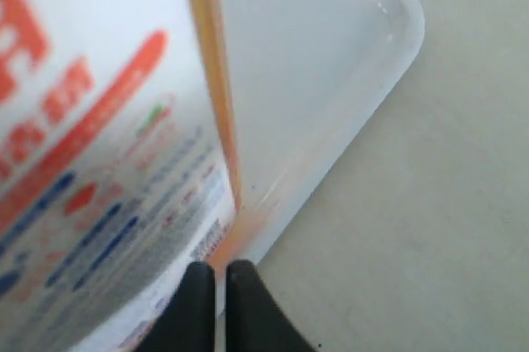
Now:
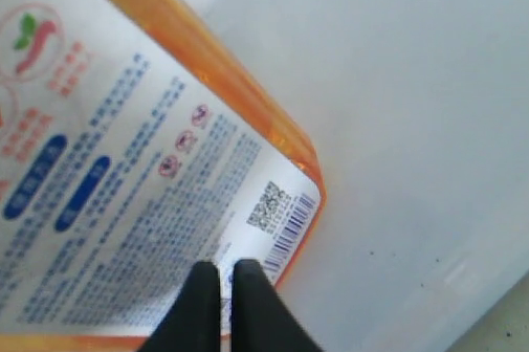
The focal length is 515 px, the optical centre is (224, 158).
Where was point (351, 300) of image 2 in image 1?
hidden
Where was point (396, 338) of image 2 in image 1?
out of view
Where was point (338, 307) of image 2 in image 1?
hidden
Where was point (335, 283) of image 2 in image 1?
hidden
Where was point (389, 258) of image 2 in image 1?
hidden
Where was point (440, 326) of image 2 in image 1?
hidden
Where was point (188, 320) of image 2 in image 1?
on the gripper
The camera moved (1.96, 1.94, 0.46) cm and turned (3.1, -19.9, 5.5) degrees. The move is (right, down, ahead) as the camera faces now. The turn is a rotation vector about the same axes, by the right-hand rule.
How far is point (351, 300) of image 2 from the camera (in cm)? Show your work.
Match in image 1: hidden, so can't triangulate
Estimated depth ≈ 17.8 cm
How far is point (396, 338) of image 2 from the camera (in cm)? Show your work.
Match in image 1: out of view, so can't triangulate
Estimated depth ≈ 16.8 cm
